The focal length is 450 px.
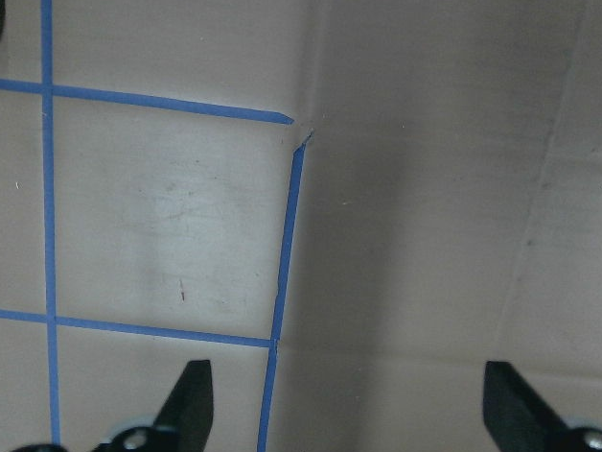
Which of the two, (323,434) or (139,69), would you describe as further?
(323,434)

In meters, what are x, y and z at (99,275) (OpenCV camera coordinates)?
(-0.208, 0.051, 0.464)

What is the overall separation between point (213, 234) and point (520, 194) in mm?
307

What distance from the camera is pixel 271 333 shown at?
48.0cm

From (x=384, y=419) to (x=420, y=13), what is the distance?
426 mm

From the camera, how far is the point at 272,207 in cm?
44.2

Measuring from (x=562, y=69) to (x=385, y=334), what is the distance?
307 mm

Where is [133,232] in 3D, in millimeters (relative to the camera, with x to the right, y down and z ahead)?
(-167, 7, 450)

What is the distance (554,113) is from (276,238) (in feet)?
0.947

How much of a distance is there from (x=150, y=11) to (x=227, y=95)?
0.095m

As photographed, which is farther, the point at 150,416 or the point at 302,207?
the point at 150,416

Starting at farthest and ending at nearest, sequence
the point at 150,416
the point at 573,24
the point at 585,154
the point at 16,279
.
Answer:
the point at 150,416 > the point at 16,279 > the point at 585,154 > the point at 573,24

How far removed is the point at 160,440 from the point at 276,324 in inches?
15.00

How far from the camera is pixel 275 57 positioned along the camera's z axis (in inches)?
15.86

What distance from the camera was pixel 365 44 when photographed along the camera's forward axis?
0.399m

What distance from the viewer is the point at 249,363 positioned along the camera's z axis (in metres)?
0.492

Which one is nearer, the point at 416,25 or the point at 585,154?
the point at 416,25

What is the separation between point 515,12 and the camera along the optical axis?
0.391 meters

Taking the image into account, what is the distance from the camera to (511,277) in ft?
1.524

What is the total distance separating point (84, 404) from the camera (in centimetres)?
50.7

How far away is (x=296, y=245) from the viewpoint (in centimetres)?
45.2

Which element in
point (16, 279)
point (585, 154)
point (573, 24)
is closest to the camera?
point (573, 24)

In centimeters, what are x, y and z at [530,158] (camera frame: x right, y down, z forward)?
(22.0, -6.4, 42.7)
